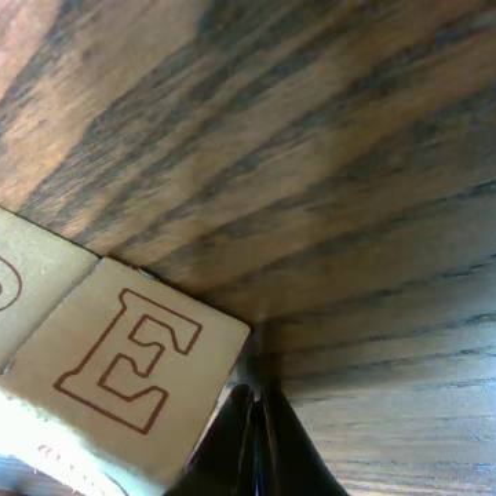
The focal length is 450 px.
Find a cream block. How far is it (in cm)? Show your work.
Position in the image: (108, 387)
Edges: (28, 340), (203, 428)
Apparent size = sqrt((203 - 28)^2 + (428 - 340)^2) = 196 px
Physical size ≈ 2.9 cm
Distance = focal length * physical size / apparent size = 450 * 2.9 / 196 = 6.7 cm
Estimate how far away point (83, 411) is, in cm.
6.3
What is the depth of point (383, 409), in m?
0.083
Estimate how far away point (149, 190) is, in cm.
6.8
